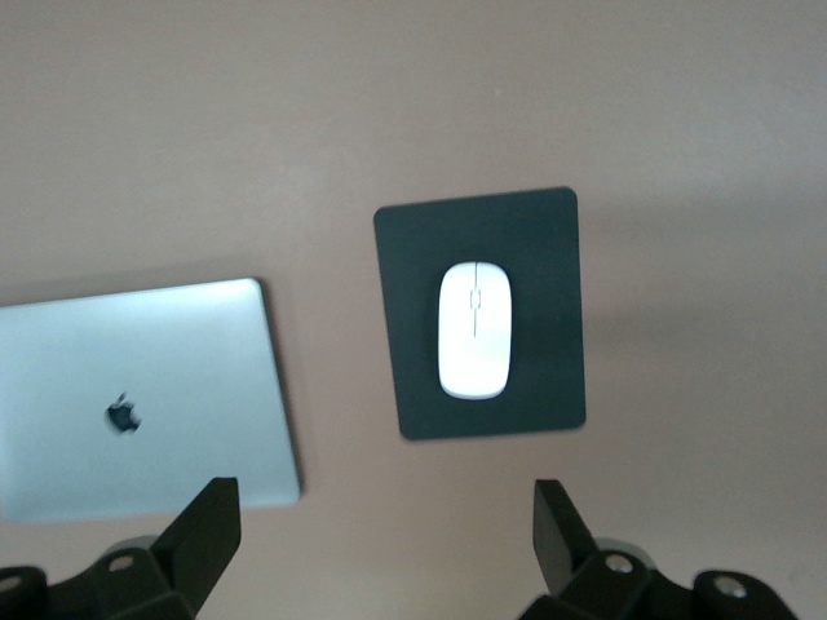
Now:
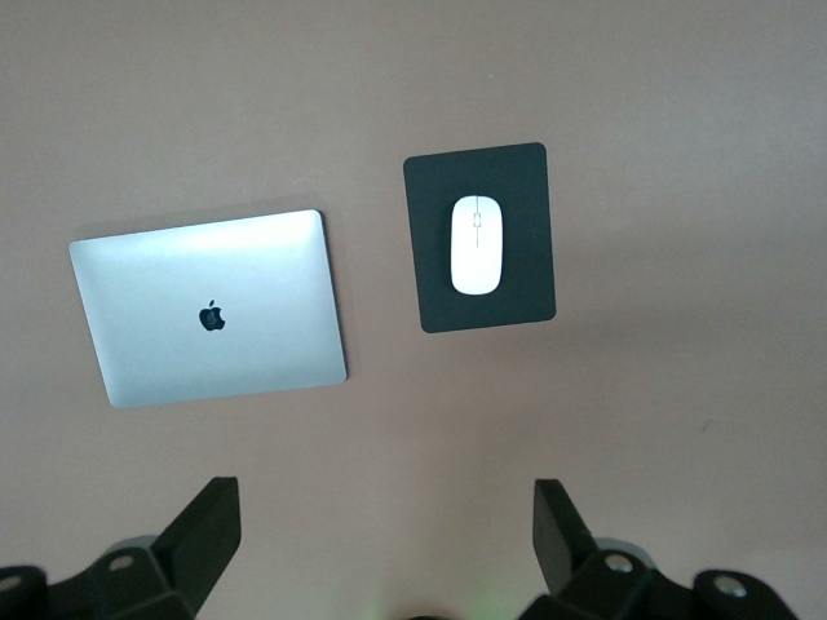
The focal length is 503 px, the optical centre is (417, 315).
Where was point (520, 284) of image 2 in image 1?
[535, 383]
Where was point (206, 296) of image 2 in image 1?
[114, 388]
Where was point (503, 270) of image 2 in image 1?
[512, 365]
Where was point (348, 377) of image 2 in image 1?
[302, 495]
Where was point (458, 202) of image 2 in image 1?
[449, 270]
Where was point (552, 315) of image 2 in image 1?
[580, 423]
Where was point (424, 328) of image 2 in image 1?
[404, 435]
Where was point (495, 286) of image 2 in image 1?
[501, 385]
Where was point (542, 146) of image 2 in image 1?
[571, 192]
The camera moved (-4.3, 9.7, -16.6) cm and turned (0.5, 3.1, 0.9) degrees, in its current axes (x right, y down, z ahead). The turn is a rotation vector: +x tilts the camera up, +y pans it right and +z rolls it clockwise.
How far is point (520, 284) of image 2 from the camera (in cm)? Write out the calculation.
Same point in image 1: (535, 383)
Lens distortion: small
Without the rotation = (535, 383) rotated by (-0.5, -3.1, -0.9) degrees = (508, 385)
Parallax in y = 385 - 284 = 101 px
Pixels from centre = 385 - 315 = 70 px
Depth = (focal length * move down - pixels from centre * move ahead) / parallax = (503 * 9.7 - 70 * (-16.6)) / 101 = (4879.1 - (-1162)) / 101 = 6041.1 / 101 = 59.8 cm
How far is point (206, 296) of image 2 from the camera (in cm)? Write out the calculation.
Same point in image 1: (114, 388)
Lens distortion: small
Without the rotation = (114, 388) rotated by (-0.5, -3.1, -0.9) degrees = (76, 400)
Parallax in x = 76 - 206 = -130 px
Pixels from centre = 76 - 417 = -341 px
Depth = (focal length * move right - pixels from centre * move ahead) / parallax = (503 * (-4.3) - (-341) * (-16.6)) / (-130) = (-2162.9 - 5660.6) / (-130) = -7823.5 / (-130) = 60.2 cm
